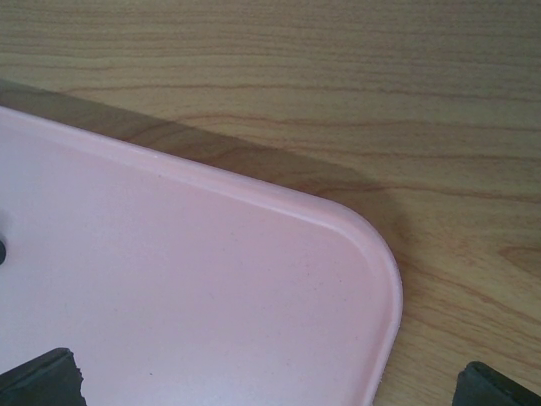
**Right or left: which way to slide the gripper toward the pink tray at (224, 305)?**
left

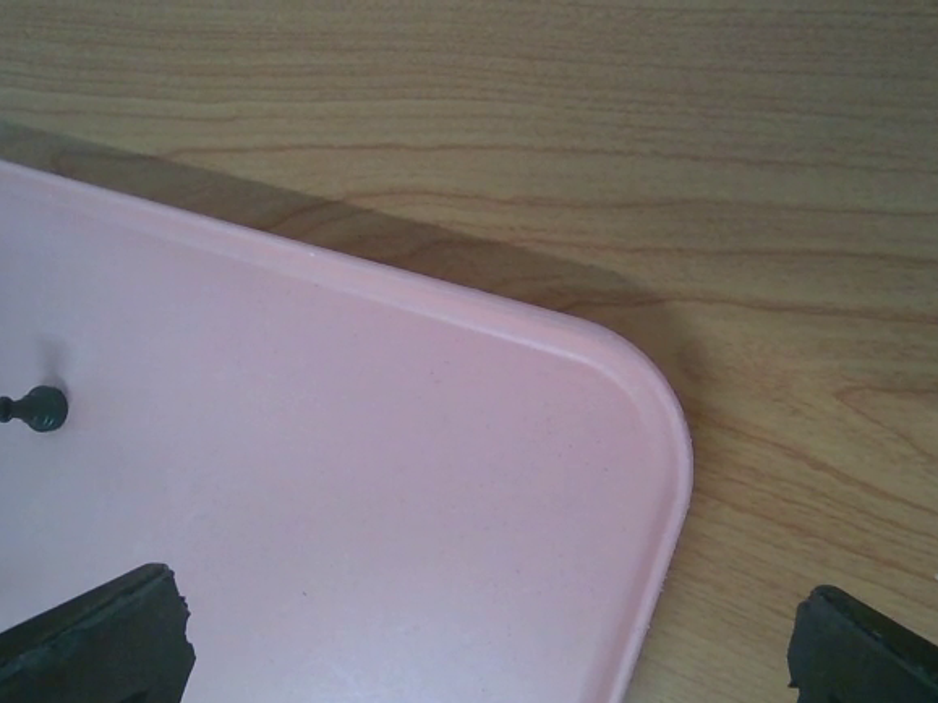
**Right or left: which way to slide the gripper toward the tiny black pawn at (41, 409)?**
left

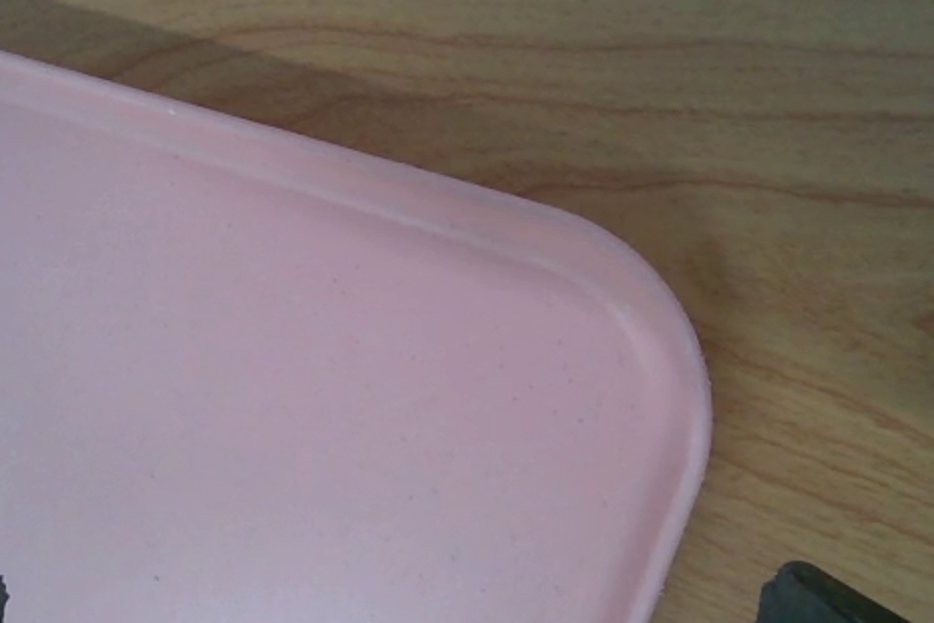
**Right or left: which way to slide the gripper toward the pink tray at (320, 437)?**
left

